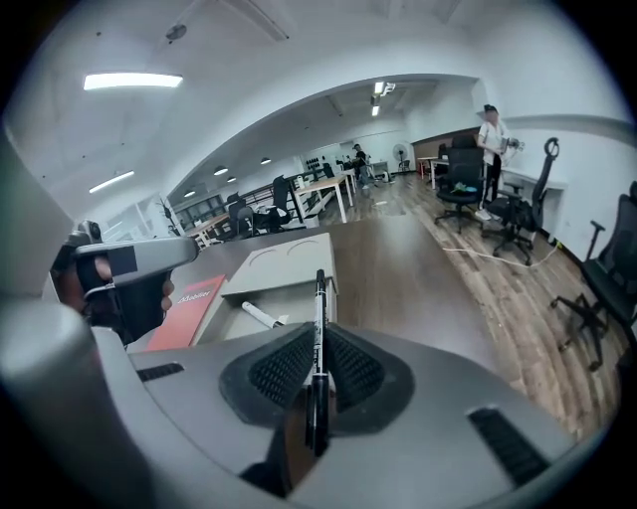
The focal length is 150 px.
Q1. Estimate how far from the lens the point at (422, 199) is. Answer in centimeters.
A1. I'd estimate 253.8cm.

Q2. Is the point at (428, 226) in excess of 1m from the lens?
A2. Yes

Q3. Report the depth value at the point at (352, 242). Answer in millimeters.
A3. 415mm or so.

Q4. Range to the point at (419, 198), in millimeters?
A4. About 2620mm from the camera.

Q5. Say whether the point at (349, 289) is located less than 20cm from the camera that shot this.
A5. No

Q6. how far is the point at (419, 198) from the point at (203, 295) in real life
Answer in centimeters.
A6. That's roughly 344.6cm.

